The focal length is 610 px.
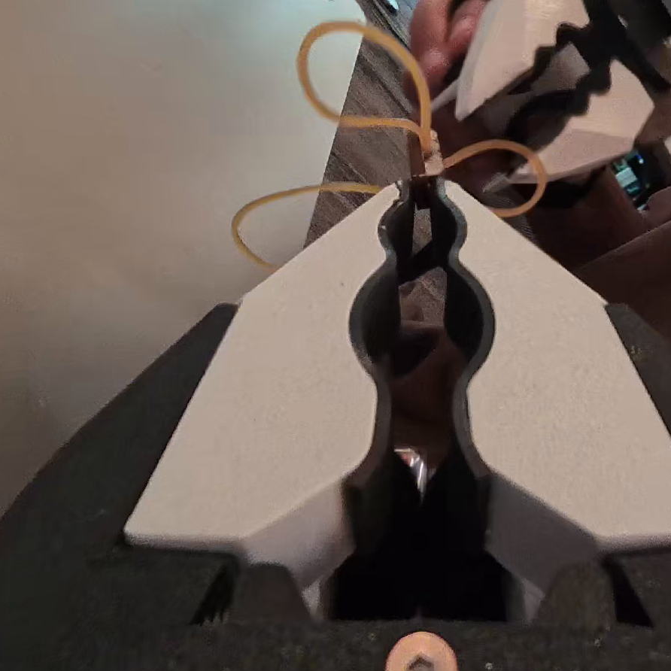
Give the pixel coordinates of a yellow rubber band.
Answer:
[334,77]

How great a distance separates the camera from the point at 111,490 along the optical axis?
0.077 m

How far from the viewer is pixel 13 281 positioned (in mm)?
196

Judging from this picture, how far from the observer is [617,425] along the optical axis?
74 millimetres

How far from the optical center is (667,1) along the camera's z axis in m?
0.229

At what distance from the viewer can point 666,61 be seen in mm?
223

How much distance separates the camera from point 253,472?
76 millimetres

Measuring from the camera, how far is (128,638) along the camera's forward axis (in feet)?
0.210
